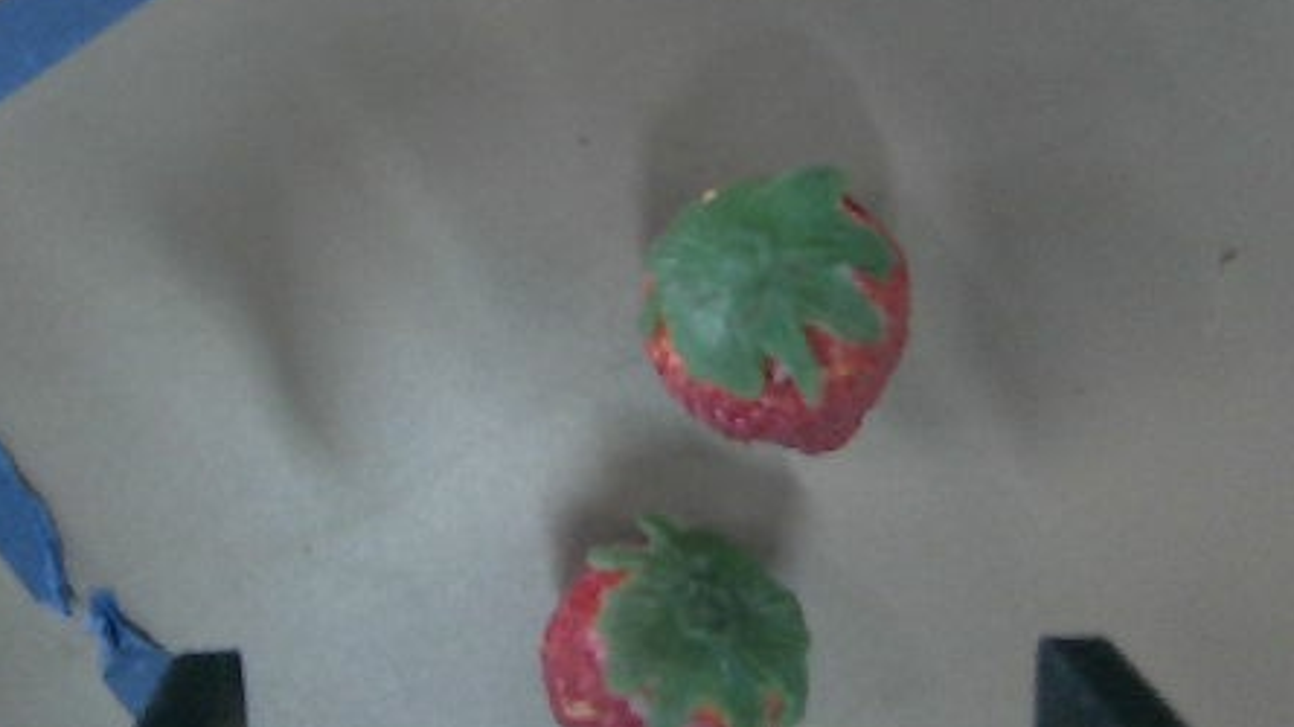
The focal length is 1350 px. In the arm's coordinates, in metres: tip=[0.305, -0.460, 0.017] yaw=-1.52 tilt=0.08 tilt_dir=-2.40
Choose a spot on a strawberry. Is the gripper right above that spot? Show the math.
Strawberry: pixel (673, 652)
Spot straight below the gripper: (632, 680)
Error right in the image ≈ 0.005 m
Error up in the image ≈ 0.005 m
Image right, in the arm's axes = (cos(yaw), sin(yaw)) = (cos(-1.52), sin(-1.52)) = (0.051, -0.999)
Image up, in the arm's axes = (-sin(yaw), cos(yaw)) = (0.999, 0.051)
Move = error right × image right + error up × image up = 0.005 × (0.051, -0.999) + 0.005 × (0.999, 0.051) = (0.005, -0.005) m
Goal = tip + move = (0.305, -0.460) + (0.005, -0.005) = (0.310, -0.465) m
Length of the move = √(0.005² + (-0.005)²) = 0.007 m
Lined up (within 0.02 m)? 0.007 < 0.02, so yes
